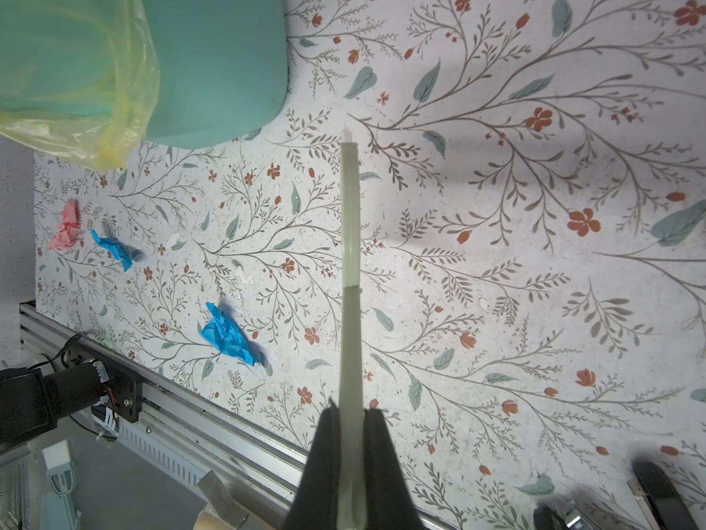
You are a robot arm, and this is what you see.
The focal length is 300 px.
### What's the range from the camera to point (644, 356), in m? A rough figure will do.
Maybe 0.20m.

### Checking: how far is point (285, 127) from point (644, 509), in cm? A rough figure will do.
Around 40cm, point to point.

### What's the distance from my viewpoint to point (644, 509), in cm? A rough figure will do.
Roughly 19cm.

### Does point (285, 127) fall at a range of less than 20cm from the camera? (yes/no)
No

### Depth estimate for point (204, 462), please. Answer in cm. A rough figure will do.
I'd estimate 40cm.

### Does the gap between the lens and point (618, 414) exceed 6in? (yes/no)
Yes

